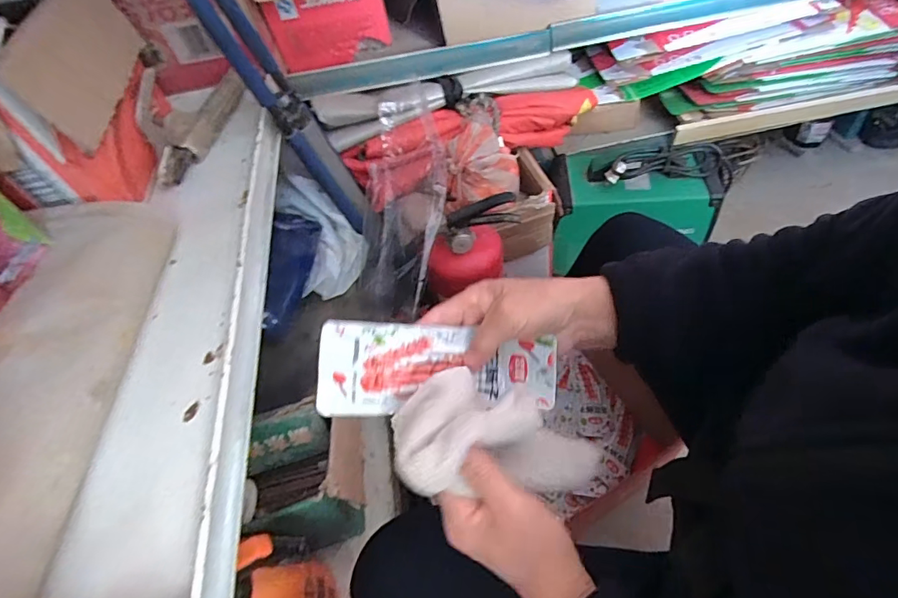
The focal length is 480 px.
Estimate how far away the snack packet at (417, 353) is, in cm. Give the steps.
Opposite edges: (317, 368), (556, 368)
Physical span ≈ 17.8 cm
Apparent span = 556 - 317 = 239 px
Distance from the camera = focal length × physical span / apparent span = 480 × 17.8 / 239 = 35.7 cm
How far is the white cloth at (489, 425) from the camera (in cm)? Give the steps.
Opposite edges: (394, 460), (601, 452)
Physical span ≈ 14.2 cm
Apparent span = √((601 - 394)² + (460 - 452)²) = 207 px
Distance from the camera = focal length × physical span / apparent span = 480 × 14.2 / 207 = 32.9 cm
